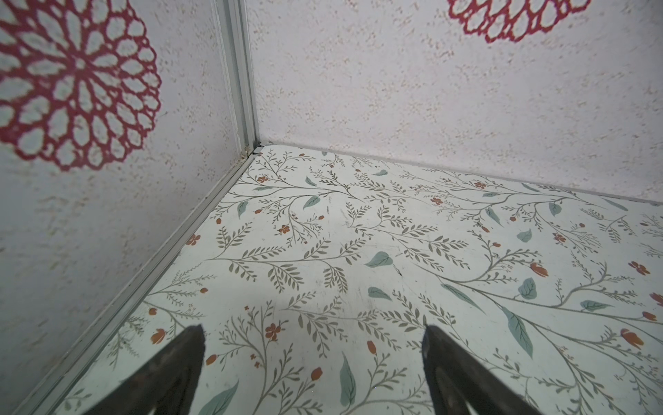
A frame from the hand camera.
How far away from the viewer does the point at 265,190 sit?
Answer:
0.344 m
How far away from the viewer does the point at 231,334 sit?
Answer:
0.200 m
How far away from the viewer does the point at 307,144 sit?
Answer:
0.473 m
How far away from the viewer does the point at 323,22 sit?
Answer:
0.353 m
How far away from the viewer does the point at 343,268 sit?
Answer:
0.250 m
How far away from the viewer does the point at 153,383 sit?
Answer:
0.067 m
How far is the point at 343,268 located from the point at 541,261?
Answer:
0.228 m
